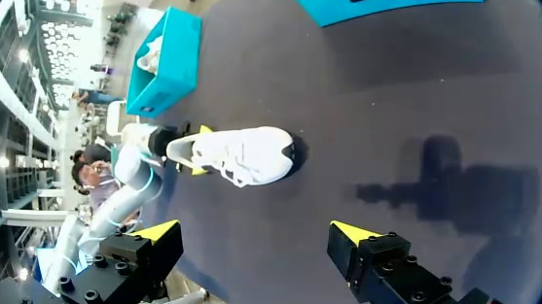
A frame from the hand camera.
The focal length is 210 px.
What width must the gripper clear to close on the shoe at [249, 156]?
95 millimeters

Is the shoebox at [152, 93] farther from the camera than the shoe at [249, 156], or is it the other way around?
the shoebox

